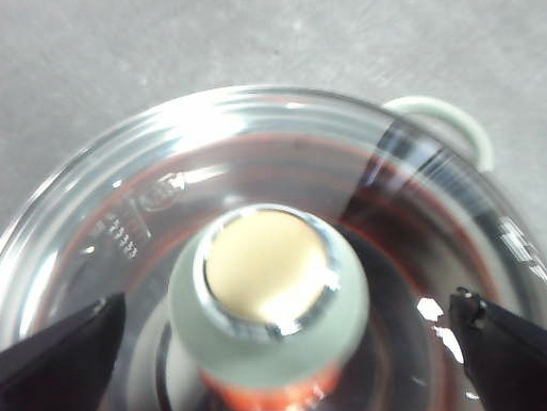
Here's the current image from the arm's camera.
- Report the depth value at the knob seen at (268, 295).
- ~5.9 inches
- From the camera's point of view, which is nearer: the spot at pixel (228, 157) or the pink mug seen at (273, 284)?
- Can't see any pink mug
